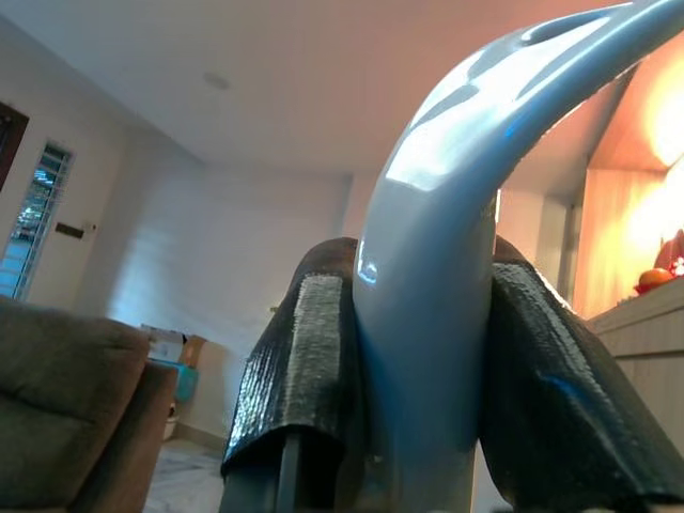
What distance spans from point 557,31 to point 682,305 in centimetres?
99.3

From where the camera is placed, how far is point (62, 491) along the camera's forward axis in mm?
842

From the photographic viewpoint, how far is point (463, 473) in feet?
0.23

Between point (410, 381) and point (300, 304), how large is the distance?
20 mm

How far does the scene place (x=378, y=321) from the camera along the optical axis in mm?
62

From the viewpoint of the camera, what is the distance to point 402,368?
0.06m

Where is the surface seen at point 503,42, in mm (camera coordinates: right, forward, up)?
(27, 71, 34)

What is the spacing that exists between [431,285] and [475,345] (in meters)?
0.01

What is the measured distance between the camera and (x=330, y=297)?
2.68 inches

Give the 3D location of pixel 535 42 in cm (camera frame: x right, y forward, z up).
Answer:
(3.0, 6.7, 3.2)

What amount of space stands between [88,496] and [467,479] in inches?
42.03

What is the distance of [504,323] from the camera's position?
6.4 centimetres

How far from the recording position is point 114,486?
0.90m

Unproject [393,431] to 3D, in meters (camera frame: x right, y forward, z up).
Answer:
(0.008, 0.067, -0.028)

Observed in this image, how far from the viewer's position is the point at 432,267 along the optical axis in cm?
5.8

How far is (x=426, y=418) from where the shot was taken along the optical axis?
6.6 cm
